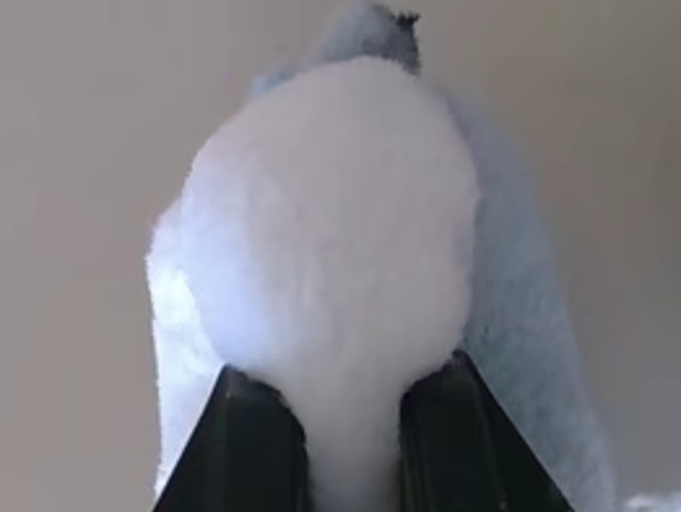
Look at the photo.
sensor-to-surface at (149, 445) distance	198 millimeters
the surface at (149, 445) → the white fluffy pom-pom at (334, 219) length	95 millimeters
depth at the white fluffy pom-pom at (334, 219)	120 millimeters
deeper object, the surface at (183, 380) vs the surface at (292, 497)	The surface at (183, 380)
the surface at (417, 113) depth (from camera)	129 millimeters
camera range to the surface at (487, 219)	128 millimeters
